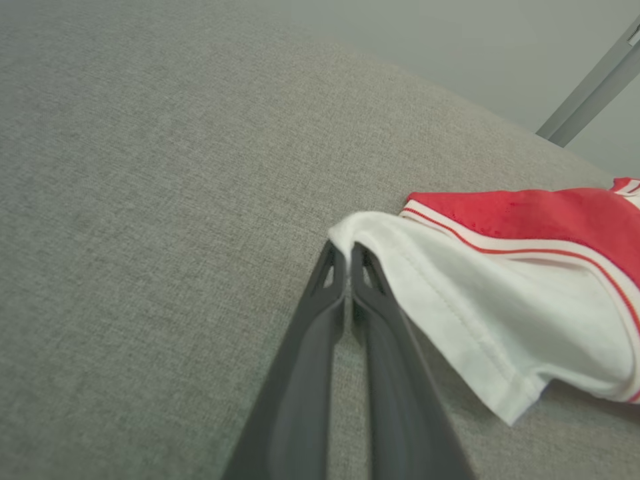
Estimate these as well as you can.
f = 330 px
[request] Say the depth of the garment near <574, 266>.
[A] 2.5 inches
[B] 5.0 inches
[reply] [B] 5.0 inches
[request] Relative to point <250, 319>, how far back does point <384, 31> sit?
[A] 8.2 inches
[B] 17.8 inches
[C] 3.8 inches
[D] 1.7 inches
[reply] [B] 17.8 inches
[request] Length of the straight line joining point <384, 31> and the garment near <574, 266>?
[A] 23.9 inches
[B] 40.3 inches
[C] 67.7 inches
[D] 113.8 inches
[reply] [A] 23.9 inches
[request] Check whether the distance from the camera to point <111, 214> is below 4 inches.
[A] Yes
[B] No
[reply] [B] No
[request] Which is farther out, point <332, 41> or point <389, 113>?
[A] point <389, 113>
[B] point <332, 41>
[reply] [B] point <332, 41>
[request] What's the depth of point <284, 85> in this frame?
[A] 9.1 inches
[B] 17.8 inches
[C] 34.6 inches
[reply] [A] 9.1 inches
[request] Please give distance of point <250, 319> from point <389, 113>.
[A] 7.7 inches
[B] 13.4 inches
[C] 40.3 inches
[D] 23.2 inches
[reply] [A] 7.7 inches
